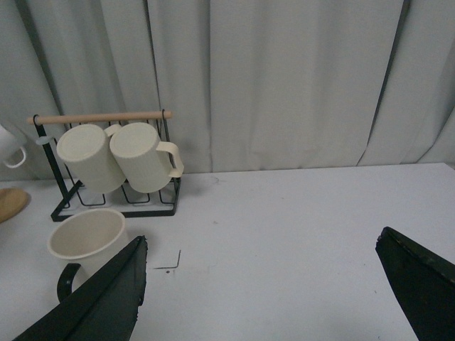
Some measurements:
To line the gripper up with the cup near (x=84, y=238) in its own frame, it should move 0.22 m left and 0.22 m down.
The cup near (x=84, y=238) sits 0.41 m from the camera.
